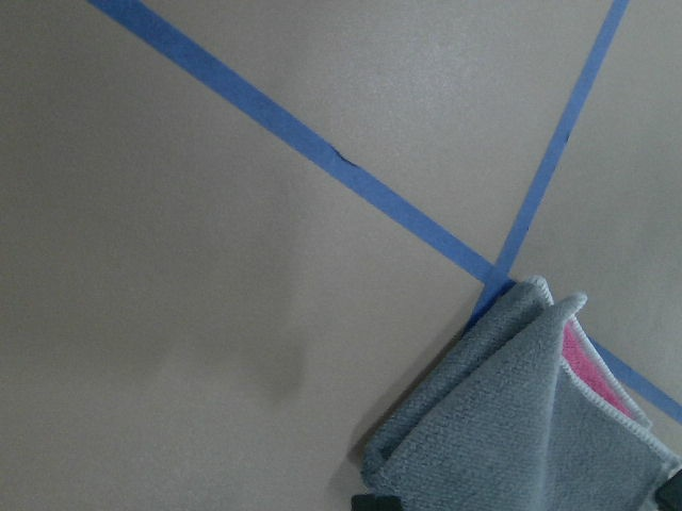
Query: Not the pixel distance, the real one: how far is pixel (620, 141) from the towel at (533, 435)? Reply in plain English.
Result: About 16.6 cm apart.
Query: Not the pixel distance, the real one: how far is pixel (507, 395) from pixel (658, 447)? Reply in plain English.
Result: About 11.2 cm apart.
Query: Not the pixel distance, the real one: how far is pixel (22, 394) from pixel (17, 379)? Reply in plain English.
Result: About 0.5 cm apart.
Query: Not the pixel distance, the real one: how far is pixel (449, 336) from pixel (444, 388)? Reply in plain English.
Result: About 2.3 cm apart.
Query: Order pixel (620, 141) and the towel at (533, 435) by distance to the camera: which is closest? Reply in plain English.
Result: the towel at (533, 435)
